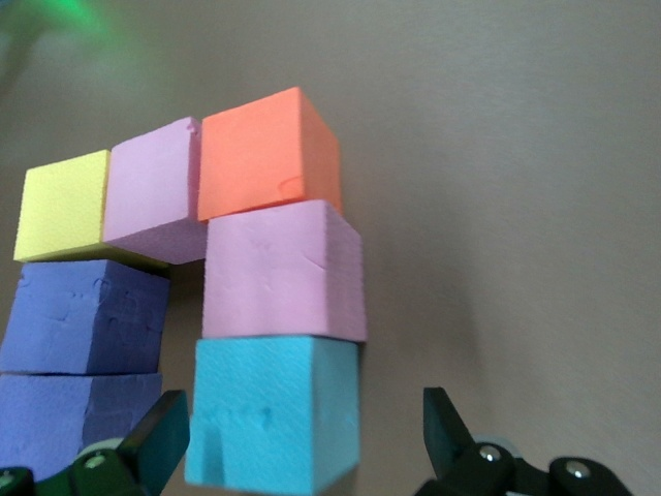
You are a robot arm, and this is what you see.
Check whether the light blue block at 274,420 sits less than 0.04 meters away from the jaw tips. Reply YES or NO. YES
